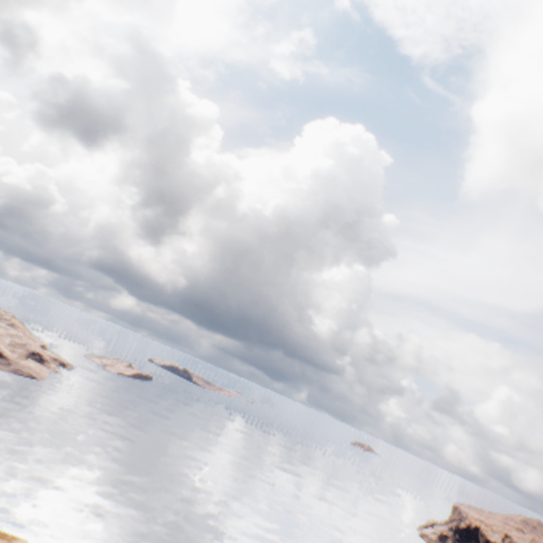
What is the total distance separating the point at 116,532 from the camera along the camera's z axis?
8071 centimetres

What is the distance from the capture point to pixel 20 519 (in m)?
72.9

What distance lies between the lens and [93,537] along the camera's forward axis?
251 ft

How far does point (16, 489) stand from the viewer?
80.9 meters

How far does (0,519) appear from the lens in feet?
233
